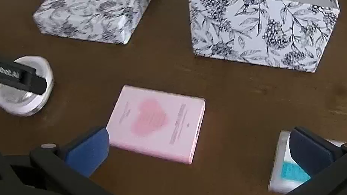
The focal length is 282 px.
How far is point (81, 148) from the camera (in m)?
0.096
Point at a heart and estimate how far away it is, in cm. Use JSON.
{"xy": [149, 116], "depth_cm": 27.8}
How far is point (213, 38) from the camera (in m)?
0.317
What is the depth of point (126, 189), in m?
0.246
